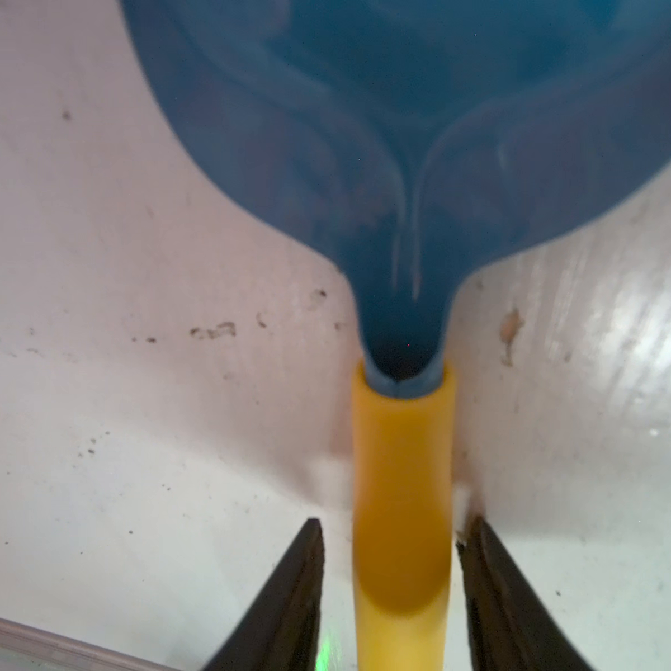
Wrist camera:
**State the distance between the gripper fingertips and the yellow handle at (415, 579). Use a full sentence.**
The gap from the gripper tips to the yellow handle at (415, 579) is around 0.019 m.

